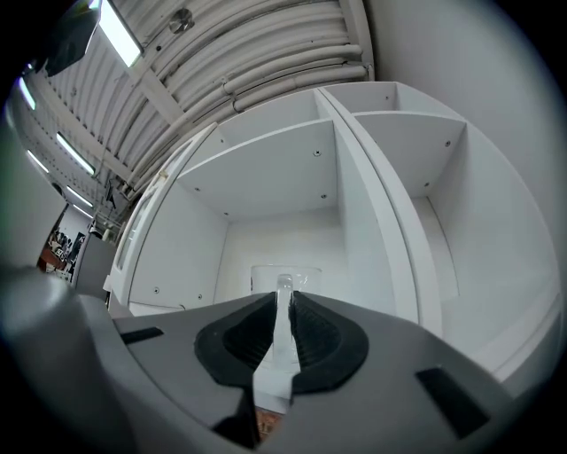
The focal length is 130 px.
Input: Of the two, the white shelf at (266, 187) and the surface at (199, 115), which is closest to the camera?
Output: The white shelf at (266, 187).
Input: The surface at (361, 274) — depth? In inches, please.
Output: About 6.0 inches.
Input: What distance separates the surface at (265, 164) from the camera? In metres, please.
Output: About 0.259 metres.
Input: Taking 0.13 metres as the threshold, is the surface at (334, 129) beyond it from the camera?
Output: Yes.
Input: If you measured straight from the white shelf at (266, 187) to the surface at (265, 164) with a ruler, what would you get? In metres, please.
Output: About 0.067 metres.
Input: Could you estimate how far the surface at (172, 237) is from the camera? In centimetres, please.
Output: About 27.7 centimetres.
